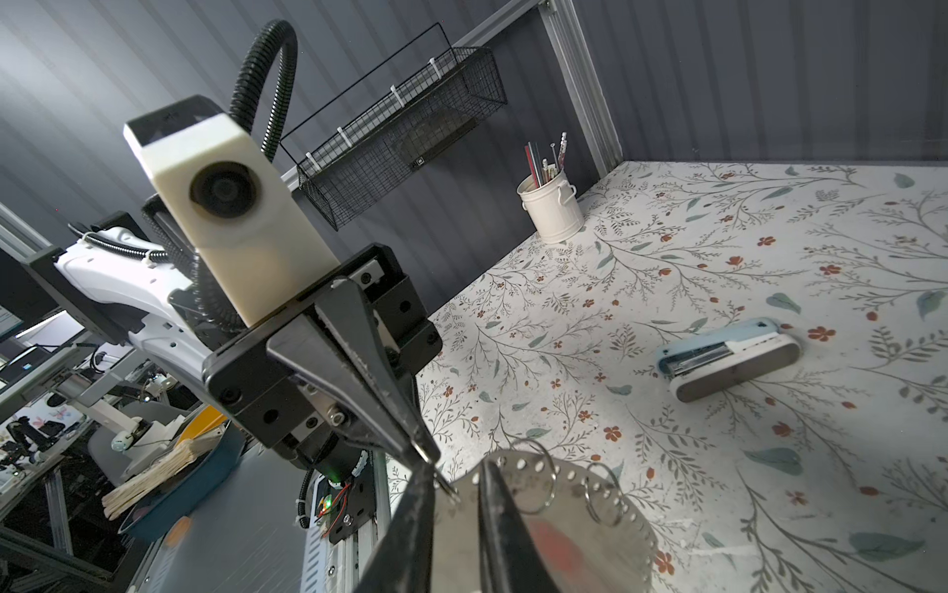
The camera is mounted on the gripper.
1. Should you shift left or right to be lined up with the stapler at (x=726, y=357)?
right
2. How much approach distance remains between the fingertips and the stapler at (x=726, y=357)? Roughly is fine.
7 inches
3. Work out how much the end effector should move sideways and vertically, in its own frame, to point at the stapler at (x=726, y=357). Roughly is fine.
10 inches to the right, 4 inches down
